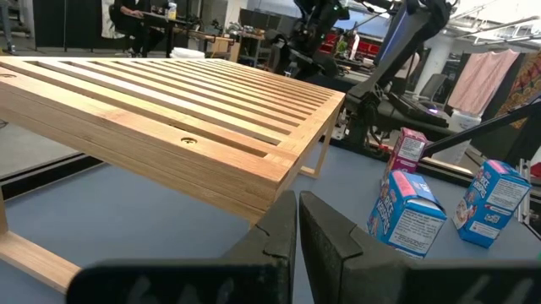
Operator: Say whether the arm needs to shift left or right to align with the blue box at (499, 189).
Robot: Right
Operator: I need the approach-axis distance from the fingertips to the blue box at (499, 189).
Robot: 26.3 centimeters
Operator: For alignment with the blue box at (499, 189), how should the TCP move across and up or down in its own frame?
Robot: Right 32.3 centimeters, down 13.0 centimeters
